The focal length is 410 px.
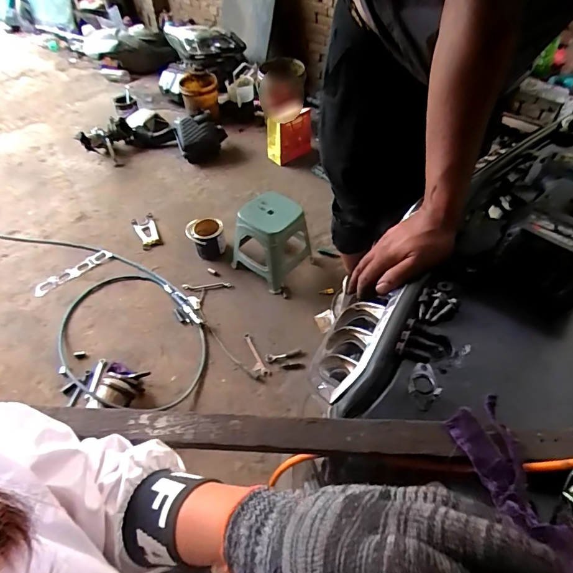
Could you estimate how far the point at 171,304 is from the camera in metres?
1.850

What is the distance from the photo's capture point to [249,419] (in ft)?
1.358

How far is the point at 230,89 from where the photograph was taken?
263.2cm

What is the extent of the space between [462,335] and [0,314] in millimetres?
1993

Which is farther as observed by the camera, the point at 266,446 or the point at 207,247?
the point at 207,247

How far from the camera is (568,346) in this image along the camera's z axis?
464 millimetres

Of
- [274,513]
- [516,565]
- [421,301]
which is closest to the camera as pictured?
[516,565]

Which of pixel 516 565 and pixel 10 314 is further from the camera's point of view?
pixel 10 314

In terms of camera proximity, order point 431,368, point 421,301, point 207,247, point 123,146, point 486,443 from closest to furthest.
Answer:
point 486,443 → point 431,368 → point 421,301 → point 207,247 → point 123,146

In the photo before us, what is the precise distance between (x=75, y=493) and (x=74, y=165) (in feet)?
8.733

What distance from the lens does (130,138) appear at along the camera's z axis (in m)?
2.611

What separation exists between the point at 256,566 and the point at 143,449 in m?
0.158

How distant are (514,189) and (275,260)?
1195 millimetres

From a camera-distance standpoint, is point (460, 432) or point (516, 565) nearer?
point (516, 565)

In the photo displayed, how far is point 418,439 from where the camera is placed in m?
0.391

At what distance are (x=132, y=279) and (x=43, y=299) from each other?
393 mm

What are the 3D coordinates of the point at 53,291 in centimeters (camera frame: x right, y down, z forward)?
(-106.0, 2.4, 187.4)

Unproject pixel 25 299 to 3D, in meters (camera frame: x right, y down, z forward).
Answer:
(-1.174, 0.060, 1.854)

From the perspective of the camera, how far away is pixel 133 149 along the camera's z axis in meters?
2.637

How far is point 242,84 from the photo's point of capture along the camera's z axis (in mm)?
2589

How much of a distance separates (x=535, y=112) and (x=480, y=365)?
2.287 m

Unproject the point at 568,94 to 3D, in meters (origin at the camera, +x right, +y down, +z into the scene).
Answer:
(1.065, -0.725, 1.552)

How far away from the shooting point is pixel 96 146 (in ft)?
8.088
